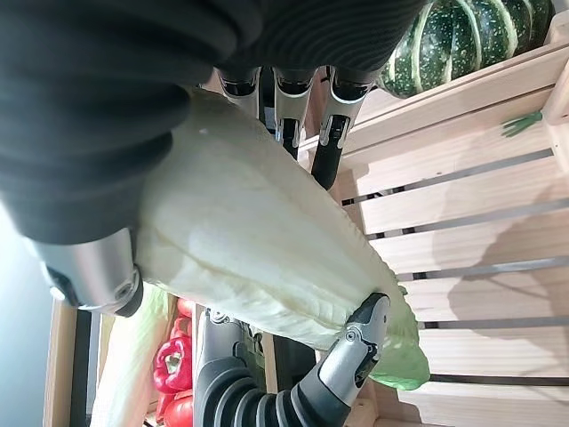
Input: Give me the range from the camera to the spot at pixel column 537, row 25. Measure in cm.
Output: Roughly 33.0 cm.
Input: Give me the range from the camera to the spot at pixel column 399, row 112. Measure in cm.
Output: Roughly 39.0 cm.
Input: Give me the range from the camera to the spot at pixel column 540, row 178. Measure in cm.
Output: Roughly 40.7 cm.
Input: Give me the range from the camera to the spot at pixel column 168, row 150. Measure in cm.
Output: Roughly 6.7 cm.
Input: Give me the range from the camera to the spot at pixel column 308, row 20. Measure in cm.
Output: Roughly 6.1 cm.
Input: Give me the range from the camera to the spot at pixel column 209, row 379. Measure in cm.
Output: Roughly 15.0 cm.
